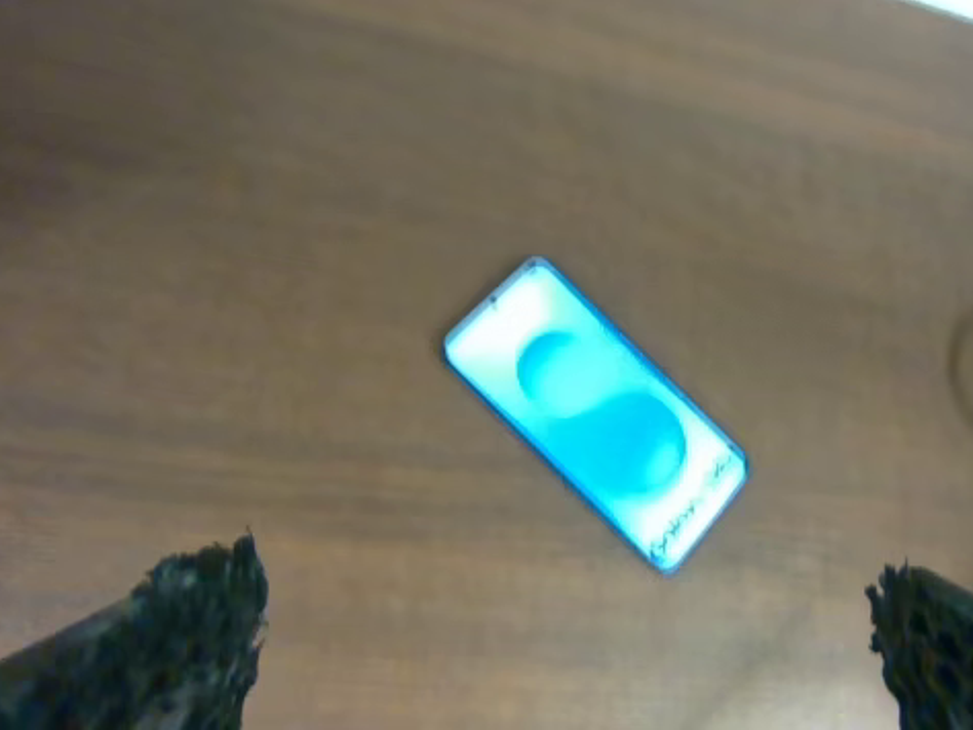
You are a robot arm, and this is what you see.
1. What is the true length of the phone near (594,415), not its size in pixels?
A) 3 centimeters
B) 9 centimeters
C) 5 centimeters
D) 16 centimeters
D
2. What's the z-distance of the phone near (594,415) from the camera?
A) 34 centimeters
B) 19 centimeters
A
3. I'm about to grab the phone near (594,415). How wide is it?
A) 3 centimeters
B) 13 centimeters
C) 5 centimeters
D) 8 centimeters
D
